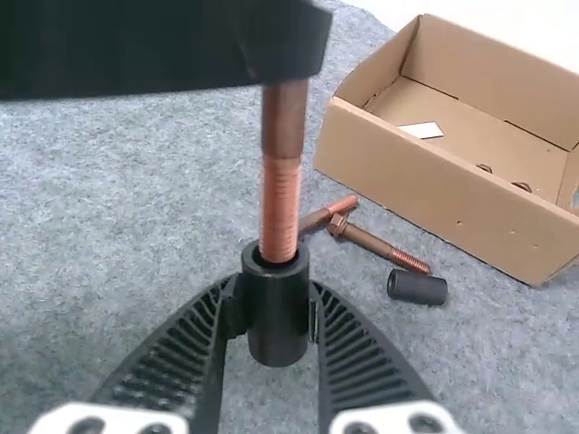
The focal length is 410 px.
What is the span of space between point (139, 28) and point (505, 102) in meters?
0.41

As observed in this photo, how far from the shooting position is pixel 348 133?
0.954 ft

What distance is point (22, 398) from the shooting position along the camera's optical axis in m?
0.20

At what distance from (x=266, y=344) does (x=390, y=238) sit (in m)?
0.20

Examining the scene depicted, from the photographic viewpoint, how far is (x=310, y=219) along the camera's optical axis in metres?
0.29

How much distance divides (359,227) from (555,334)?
0.15 meters

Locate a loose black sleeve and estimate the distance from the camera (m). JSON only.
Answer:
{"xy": [417, 286], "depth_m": 0.261}

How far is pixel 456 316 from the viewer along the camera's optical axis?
0.27 m

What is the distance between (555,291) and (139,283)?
11.24 inches

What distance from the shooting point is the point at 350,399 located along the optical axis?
83 mm

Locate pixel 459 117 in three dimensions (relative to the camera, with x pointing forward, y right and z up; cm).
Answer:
(40.1, 15.8, 9.7)

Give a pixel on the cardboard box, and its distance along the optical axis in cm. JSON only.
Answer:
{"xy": [434, 204], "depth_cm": 29.0}

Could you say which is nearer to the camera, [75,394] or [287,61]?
[287,61]

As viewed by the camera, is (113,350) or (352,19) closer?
(113,350)

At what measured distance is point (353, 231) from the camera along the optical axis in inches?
11.18

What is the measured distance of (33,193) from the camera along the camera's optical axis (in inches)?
10.99

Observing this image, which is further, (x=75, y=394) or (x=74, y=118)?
(x=74, y=118)

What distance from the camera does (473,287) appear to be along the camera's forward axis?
0.936 ft

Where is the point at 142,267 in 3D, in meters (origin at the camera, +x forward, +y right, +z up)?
(0.258, -0.098, -0.032)
